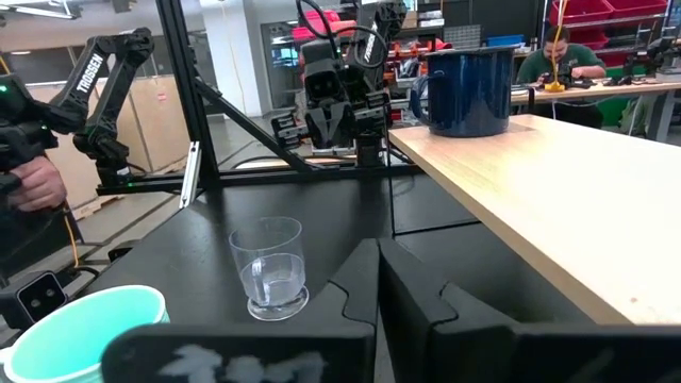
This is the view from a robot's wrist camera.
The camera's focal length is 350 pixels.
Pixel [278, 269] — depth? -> approx. 33 centimeters
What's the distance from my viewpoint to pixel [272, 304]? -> approx. 34 centimeters
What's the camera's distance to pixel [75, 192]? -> approx. 280 centimeters
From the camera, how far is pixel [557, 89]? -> approx. 179 centimeters
